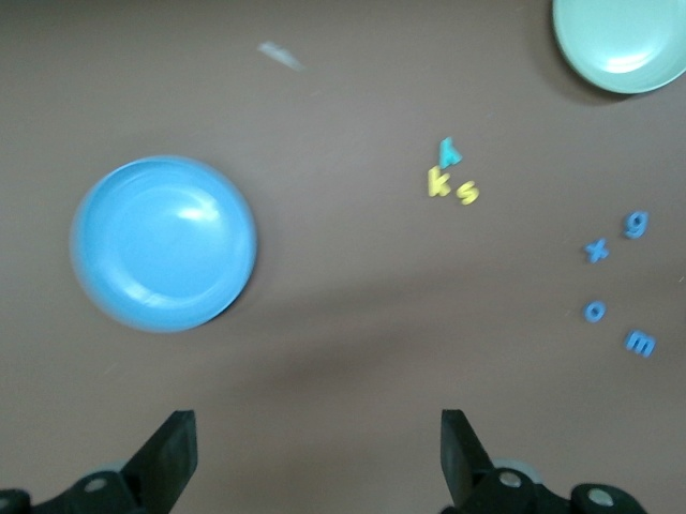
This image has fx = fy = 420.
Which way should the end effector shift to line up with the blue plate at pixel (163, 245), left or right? left
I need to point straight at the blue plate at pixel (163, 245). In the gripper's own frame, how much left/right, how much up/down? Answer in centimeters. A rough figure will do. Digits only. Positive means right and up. (-21, 5)
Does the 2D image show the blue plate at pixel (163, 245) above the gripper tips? yes
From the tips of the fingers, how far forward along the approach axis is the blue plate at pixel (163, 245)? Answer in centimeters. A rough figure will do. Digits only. 33
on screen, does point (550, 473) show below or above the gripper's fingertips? below
